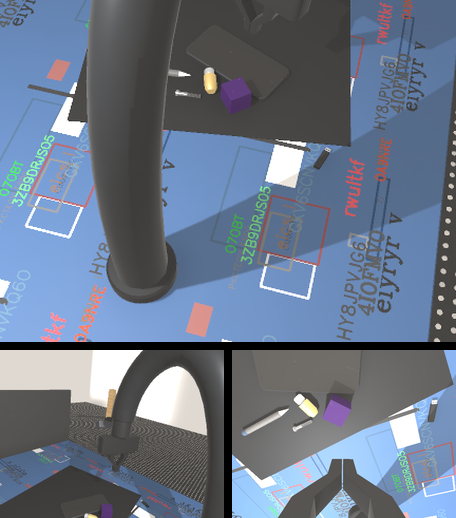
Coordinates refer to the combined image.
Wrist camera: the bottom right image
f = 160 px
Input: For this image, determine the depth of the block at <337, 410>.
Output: 24.8 centimeters
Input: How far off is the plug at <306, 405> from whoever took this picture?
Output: 26.3 centimeters
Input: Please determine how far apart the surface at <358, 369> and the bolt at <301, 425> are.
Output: 13.7 centimeters
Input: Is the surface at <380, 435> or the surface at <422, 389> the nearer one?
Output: the surface at <422, 389>
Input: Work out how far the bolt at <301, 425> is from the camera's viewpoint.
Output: 29.4 centimeters
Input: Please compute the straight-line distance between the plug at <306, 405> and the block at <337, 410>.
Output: 5.4 centimeters
